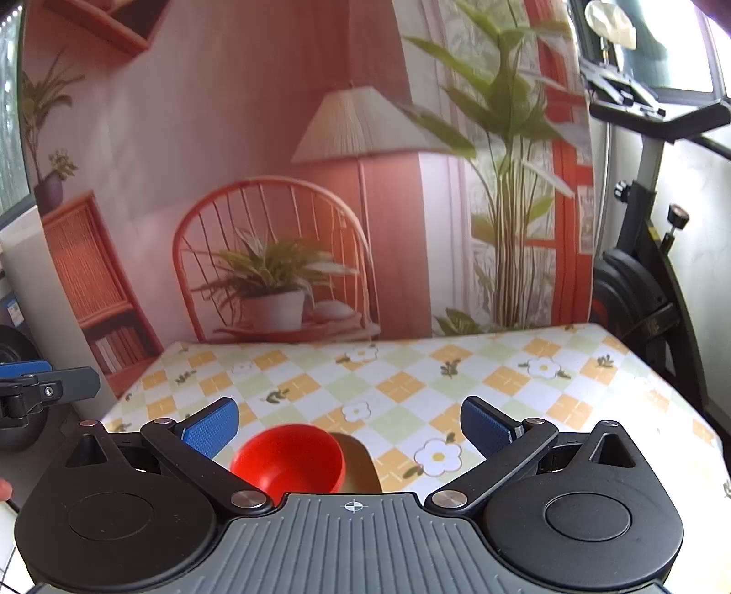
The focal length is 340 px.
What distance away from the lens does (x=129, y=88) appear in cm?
44.2

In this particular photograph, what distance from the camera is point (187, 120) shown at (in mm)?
496

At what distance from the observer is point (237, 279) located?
68.3 centimetres

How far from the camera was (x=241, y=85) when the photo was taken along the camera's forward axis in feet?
1.554

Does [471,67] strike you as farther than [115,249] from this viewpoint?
No

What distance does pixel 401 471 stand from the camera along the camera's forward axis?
0.364 metres

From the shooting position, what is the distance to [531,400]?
16.32 inches

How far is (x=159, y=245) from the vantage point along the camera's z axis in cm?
61.9

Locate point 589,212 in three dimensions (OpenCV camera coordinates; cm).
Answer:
(51.2, -22.7, 56.9)

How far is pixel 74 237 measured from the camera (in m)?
0.576

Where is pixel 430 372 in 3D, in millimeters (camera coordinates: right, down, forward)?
(126, 83, 515)

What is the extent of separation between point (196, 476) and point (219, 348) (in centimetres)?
66.8

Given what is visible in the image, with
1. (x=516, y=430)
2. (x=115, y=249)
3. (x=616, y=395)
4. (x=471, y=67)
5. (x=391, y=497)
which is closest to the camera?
(x=391, y=497)

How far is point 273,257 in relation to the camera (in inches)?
25.98

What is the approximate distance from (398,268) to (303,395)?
12.52 inches

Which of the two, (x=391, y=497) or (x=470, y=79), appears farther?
(x=470, y=79)

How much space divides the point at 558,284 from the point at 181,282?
824 millimetres

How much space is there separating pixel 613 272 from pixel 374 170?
2.046 ft

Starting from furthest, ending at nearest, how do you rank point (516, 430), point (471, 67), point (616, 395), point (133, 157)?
1. point (133, 157)
2. point (471, 67)
3. point (616, 395)
4. point (516, 430)

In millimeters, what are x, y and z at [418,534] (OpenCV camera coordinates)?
(11, 34, 45)

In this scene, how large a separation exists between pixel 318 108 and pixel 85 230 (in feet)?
1.851

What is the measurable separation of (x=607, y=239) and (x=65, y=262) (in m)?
1.537

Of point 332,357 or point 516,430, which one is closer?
point 516,430
